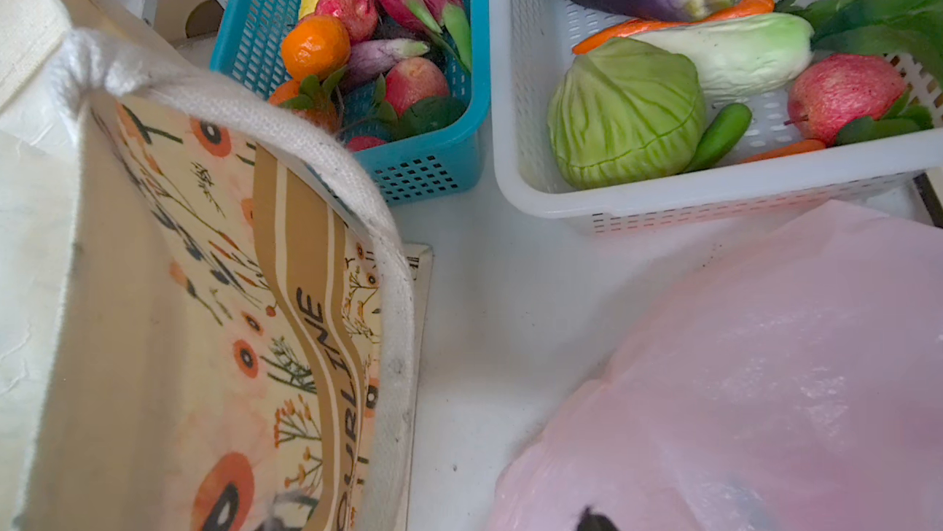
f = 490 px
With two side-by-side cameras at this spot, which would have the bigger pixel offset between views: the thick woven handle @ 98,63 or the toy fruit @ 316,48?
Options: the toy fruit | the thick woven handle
the thick woven handle
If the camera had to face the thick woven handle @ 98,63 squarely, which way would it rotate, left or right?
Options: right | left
left
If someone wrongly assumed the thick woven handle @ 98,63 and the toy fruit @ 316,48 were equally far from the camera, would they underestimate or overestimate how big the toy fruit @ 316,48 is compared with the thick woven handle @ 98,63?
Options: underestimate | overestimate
underestimate
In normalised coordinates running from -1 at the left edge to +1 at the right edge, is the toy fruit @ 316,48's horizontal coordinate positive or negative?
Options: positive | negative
negative
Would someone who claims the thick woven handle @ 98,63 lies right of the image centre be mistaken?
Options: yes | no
yes
